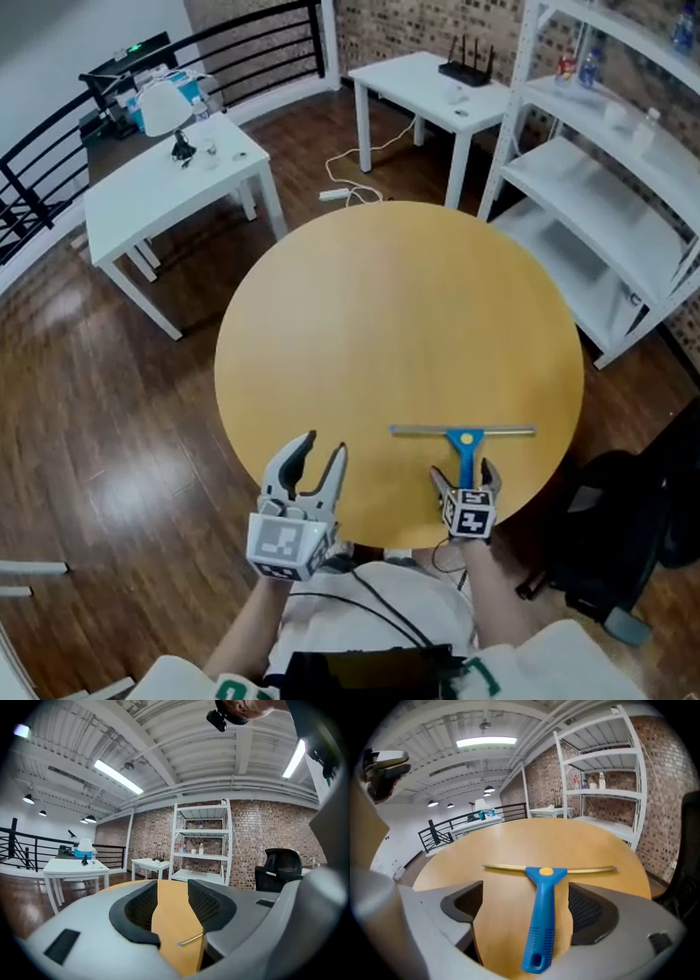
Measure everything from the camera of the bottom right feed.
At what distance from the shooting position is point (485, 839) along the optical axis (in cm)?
44.2

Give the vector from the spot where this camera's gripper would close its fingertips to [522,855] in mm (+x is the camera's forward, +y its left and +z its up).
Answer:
(154, 3, 4)

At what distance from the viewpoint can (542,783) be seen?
223.8cm

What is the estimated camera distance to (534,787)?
2.681 m

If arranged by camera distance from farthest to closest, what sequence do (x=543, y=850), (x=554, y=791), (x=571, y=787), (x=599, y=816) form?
(x=554, y=791) > (x=571, y=787) > (x=599, y=816) > (x=543, y=850)

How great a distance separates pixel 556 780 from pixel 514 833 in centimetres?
218.5

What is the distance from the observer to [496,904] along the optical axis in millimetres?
118

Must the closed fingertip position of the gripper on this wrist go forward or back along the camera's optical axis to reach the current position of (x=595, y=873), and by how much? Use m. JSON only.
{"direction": "forward", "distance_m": 0.038}

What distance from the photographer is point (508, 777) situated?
12.313 feet

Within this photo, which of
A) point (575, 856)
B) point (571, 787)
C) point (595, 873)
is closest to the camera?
point (595, 873)

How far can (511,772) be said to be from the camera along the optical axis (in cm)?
359.2

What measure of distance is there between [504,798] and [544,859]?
5915 millimetres

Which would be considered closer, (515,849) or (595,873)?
(595,873)

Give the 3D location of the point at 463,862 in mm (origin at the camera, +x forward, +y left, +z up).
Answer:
(252, 222, -81)

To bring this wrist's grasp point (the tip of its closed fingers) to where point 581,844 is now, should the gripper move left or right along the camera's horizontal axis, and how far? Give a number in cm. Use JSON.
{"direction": "right", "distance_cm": 21.3}

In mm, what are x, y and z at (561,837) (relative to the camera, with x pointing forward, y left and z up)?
(344, -158, 12)

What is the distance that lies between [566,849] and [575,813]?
6.021 feet

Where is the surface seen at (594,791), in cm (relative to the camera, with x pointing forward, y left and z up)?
(67.7, -77.1, 53.6)

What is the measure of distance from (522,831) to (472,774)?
4.419m

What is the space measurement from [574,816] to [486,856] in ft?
6.624

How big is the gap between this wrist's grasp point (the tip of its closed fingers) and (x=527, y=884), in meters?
0.061

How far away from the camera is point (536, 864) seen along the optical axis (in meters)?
0.213

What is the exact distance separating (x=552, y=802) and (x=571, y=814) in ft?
2.864

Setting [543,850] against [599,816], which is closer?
[543,850]

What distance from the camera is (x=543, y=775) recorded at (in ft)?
6.841

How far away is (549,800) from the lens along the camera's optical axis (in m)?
2.296

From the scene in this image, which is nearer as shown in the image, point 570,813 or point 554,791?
point 570,813
